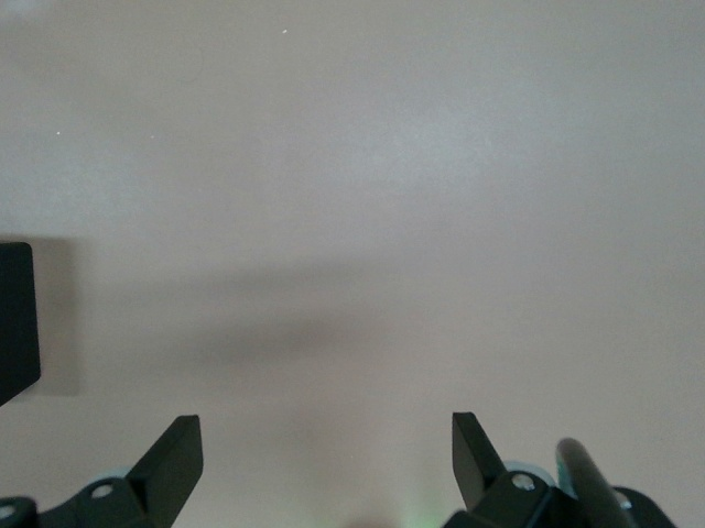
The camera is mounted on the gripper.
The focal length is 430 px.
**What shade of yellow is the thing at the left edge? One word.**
Black

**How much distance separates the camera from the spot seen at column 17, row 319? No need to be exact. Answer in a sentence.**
The camera is 61 centimetres from the spot seen at column 17, row 319.

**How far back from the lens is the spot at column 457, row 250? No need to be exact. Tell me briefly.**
63 centimetres from the camera.

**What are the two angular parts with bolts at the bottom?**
They are the gripper's fingers.

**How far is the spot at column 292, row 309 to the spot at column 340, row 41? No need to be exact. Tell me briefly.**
About 39 centimetres.

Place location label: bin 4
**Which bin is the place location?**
Bin 4

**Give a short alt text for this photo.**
Gripper over a plain pale surface

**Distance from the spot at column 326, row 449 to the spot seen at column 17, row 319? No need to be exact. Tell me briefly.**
About 50 centimetres apart.

